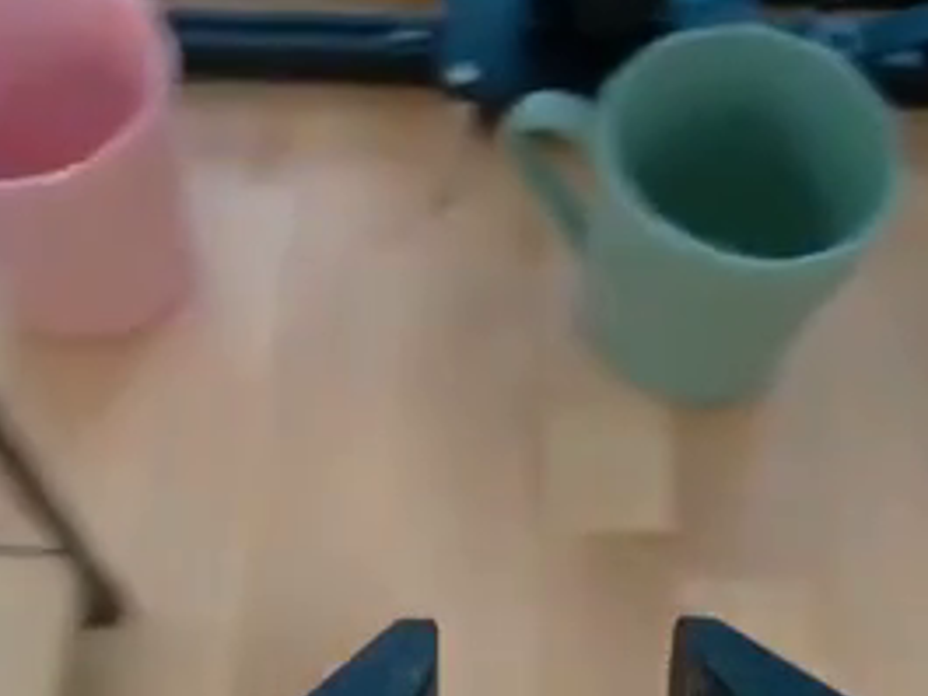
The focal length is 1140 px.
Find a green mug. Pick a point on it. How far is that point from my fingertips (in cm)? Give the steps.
Where the fingertips would meet: pixel (549, 659), depth ≈ 11.0 cm
Green mug: pixel (733, 134), depth ≈ 36.9 cm
Forward = object depth - fingertip depth = 36.9 - 11.0 = 25.9 cm
Right of the fingertips ≈ 8.4 cm
Down from the fingertips ≈ -12.6 cm
Distance = √(forward² + right² + down²) = √(25.9² + 8.4² + (-12.6)²) = 30.0 cm
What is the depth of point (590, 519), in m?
0.377
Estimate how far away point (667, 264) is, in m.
0.327
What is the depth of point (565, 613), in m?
0.363
